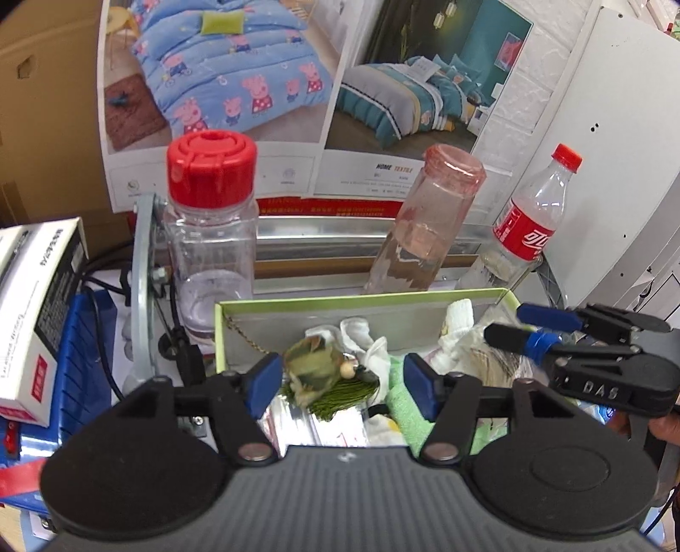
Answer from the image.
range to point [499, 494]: 44 millimeters
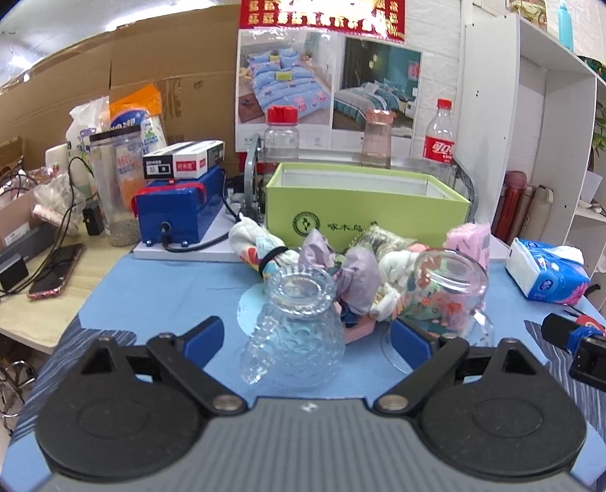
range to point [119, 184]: 377 millimeters
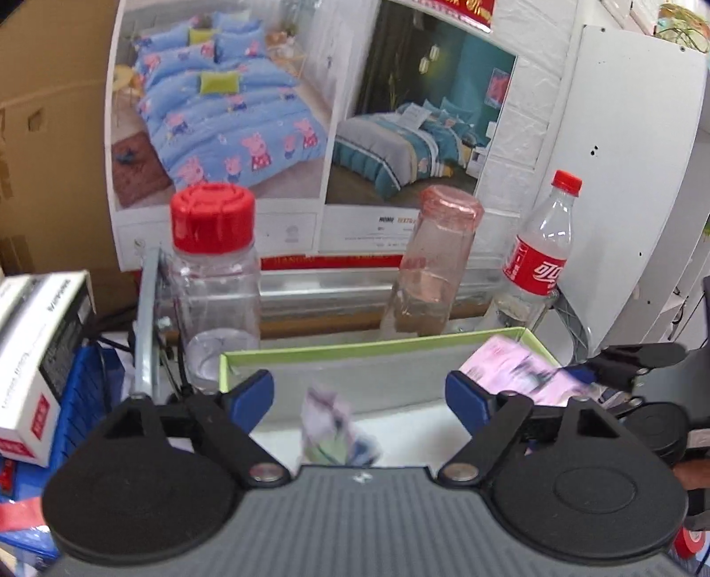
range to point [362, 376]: 263 millimeters
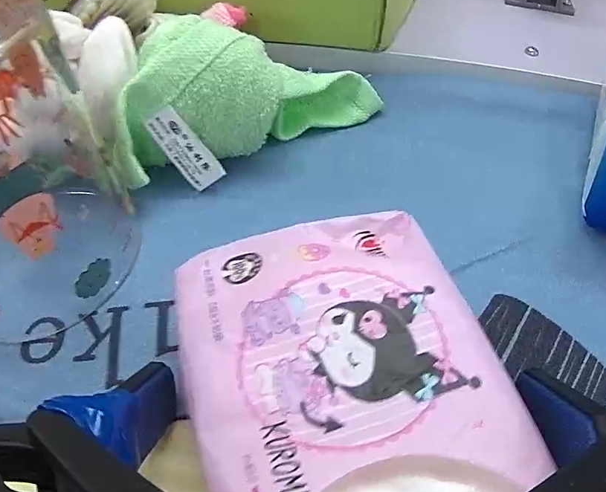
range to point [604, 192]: 175 millimeters
